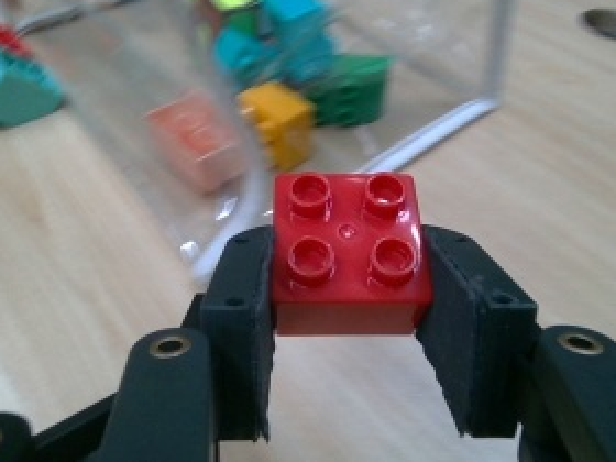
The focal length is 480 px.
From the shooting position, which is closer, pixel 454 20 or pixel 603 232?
pixel 603 232

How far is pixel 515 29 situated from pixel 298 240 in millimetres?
324

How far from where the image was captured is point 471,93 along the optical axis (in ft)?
0.951

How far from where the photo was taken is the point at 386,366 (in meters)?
0.180

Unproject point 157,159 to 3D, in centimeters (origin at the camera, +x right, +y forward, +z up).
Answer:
(-7.6, 24.3, 3.6)

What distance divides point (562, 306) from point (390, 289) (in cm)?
14.1

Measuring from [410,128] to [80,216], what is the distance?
17.5cm

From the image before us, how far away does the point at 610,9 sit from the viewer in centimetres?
36.5

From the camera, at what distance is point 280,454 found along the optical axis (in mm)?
159

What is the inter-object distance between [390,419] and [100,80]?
0.246 meters

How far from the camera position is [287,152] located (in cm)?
22.9

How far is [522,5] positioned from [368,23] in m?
0.127

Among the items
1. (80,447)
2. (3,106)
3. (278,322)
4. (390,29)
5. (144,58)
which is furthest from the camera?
(390,29)

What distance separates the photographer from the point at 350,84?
24.2 cm

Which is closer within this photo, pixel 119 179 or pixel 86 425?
pixel 86 425

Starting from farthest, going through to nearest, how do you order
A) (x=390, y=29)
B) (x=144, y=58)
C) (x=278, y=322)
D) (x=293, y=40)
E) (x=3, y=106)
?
(x=390, y=29) > (x=144, y=58) > (x=3, y=106) > (x=293, y=40) > (x=278, y=322)

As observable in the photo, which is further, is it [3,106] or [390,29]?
[390,29]

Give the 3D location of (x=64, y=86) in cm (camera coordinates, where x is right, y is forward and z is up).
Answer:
(-14.2, 27.8, 8.4)

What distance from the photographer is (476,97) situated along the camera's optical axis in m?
0.287

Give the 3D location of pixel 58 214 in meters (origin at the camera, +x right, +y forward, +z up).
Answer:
(-0.114, 0.218, 0.008)

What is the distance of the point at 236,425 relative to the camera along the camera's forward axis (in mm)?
74

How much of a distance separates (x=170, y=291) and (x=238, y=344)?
133mm

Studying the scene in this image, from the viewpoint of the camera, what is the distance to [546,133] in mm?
269
